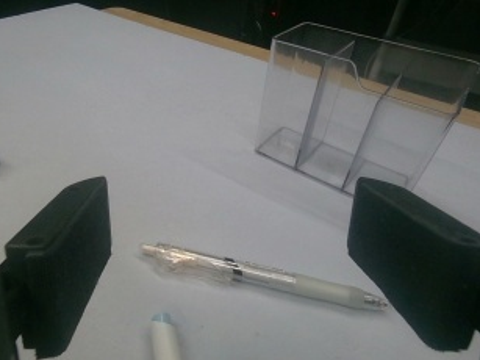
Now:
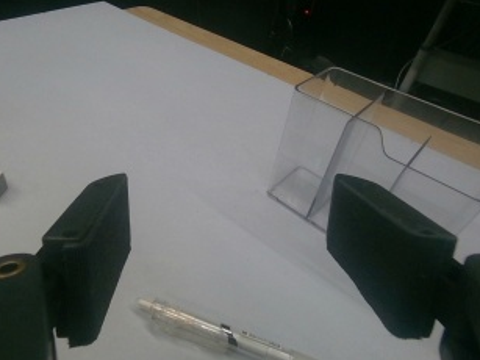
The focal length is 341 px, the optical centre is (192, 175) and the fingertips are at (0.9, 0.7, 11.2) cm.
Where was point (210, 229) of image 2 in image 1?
[204, 183]
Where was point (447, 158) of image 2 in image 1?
[417, 95]
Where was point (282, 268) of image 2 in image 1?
[276, 210]
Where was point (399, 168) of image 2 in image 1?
[374, 99]
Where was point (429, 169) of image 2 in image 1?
[403, 96]
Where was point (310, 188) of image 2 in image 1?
[295, 144]
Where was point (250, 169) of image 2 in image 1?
[236, 134]
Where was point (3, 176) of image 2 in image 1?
out of view
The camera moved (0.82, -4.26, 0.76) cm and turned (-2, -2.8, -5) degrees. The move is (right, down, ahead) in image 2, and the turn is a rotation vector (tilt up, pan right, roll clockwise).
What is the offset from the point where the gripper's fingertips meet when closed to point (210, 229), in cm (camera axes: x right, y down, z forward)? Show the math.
Match in image 1: (204, 183)
Lens distortion: small
With the camera's turn undone = (204, 183) rotated by (2, 2.8, 5) degrees = (220, 173)
Parallax in y = 173 - 229 = -56 px
Pixels from centre = 173 - 175 = -2 px
Depth = (focal length × move down - pixels from centre × move ahead) / parallax = (341 × (-4.26) - (-2) × 0.76) / (-56) = (-1452.66 - (-1.52)) / (-56) = -1451.14 / (-56) = 25.9 cm
Right of the camera = (x - centre x) × depth / focal length = (210 - 192) × 25.9 / 341 = 1.4 cm
Down from the camera = (y - centre y) × depth / focal length = (229 - 175) × 25.9 / 341 = 4.1 cm
Offset = (right, down, depth) - fingertips = (1.4, 4.1, 25.9) - (0.9, 0.7, 11.2) = (0.5, 3.4, 14.7) cm
Between the fingers? no
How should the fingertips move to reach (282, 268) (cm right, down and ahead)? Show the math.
Match in image 1: (276, 210)
Lens distortion: small
With the camera's turn undone = (276, 210) rotated by (2, 2.8, 5) degrees = (291, 206)
Parallax in y = 206 - 268 = -62 px
Pixels from centre = 206 - 175 = 31 px
Depth = (focal length × move down - pixels from centre × move ahead) / parallax = (341 × (-4.26) - 31 × 0.76) / (-62) = (-1452.66 - 23.56) / (-62) = -1476.22 / (-62) = 23.8 cm
Right of the camera = (x - centre x) × depth / focal length = (282 - 192) × 23.8 / 341 = 6.3 cm
Down from the camera = (y - centre y) × depth / focal length = (268 - 175) × 23.8 / 341 = 6.5 cm
Offset = (right, down, depth) - fingertips = (6.3, 6.5, 23.8) - (0.9, 0.7, 11.2) = (5.4, 5.8, 12.6) cm
Between the fingers? no
